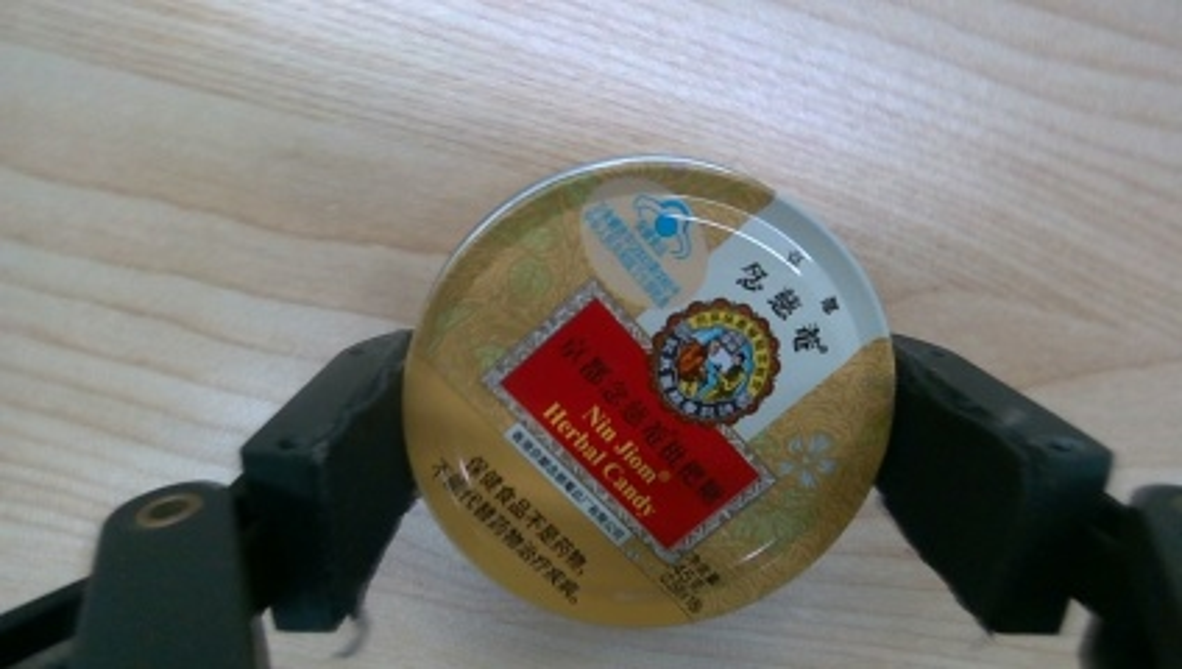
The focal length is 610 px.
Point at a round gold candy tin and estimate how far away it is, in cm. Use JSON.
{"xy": [648, 388], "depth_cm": 7.1}
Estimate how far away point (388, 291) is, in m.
0.10
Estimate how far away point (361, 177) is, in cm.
9.8
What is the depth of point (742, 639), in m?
0.12
